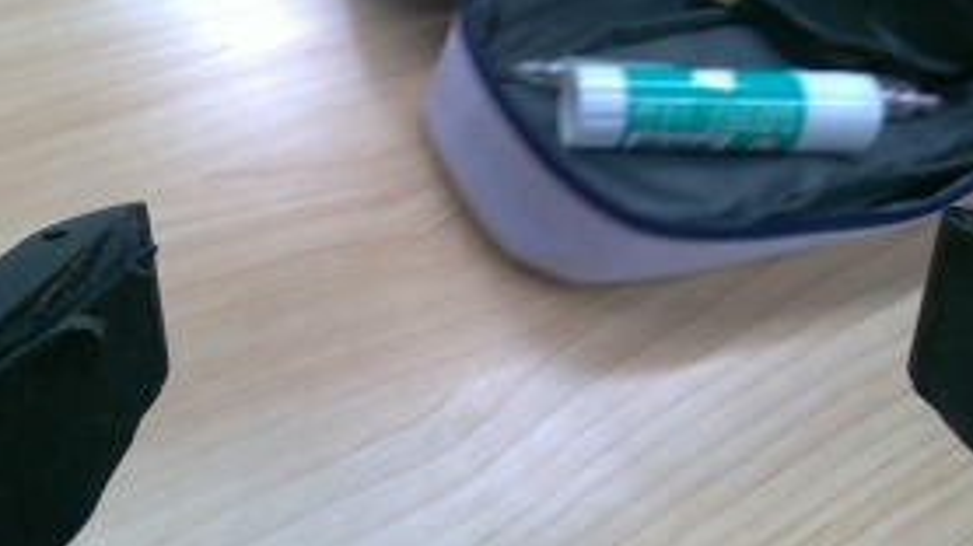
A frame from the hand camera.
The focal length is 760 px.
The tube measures 2.4 cm across.
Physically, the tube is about 10.0 cm in length.
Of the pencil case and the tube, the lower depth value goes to the pencil case.
